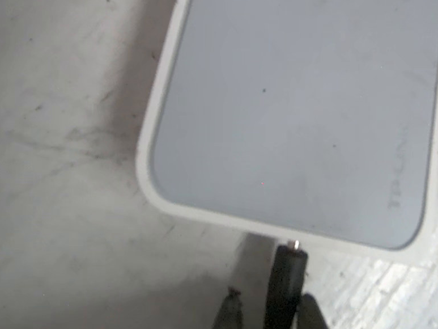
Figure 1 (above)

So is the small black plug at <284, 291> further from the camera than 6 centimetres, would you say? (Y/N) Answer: Y
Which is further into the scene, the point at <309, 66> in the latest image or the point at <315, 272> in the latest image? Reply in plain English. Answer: The point at <315, 272> in the latest image is further.
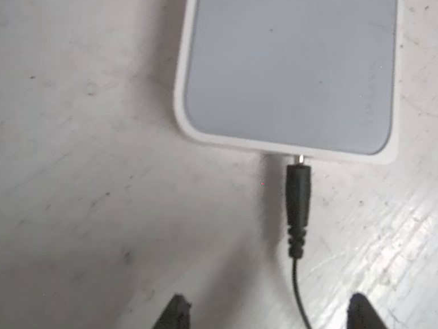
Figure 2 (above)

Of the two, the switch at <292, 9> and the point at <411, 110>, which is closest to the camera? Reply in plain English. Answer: The switch at <292, 9> is closest.
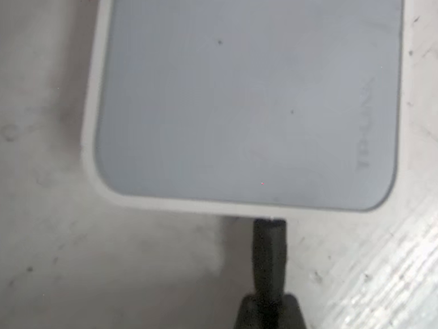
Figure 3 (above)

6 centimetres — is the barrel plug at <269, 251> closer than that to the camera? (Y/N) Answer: N
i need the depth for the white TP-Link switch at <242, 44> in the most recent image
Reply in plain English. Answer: That's 8.5 centimetres.
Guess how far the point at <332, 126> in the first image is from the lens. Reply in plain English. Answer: 8.7 centimetres, roughly.
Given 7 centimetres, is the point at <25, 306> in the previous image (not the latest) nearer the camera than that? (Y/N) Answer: N
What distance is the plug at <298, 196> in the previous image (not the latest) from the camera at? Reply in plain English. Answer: About 12.3 centimetres.
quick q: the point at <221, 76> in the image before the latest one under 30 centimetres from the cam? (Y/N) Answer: Y
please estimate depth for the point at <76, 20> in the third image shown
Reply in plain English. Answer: About 10.1 centimetres.
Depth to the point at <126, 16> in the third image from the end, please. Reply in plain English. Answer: Roughly 10.5 centimetres.
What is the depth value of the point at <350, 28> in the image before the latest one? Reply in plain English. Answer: Depth: 11.2 centimetres.
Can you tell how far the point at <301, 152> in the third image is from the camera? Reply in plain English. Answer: It's roughly 8.6 centimetres from the lens.
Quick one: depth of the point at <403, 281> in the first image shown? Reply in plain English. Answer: Looks like 10.9 centimetres.
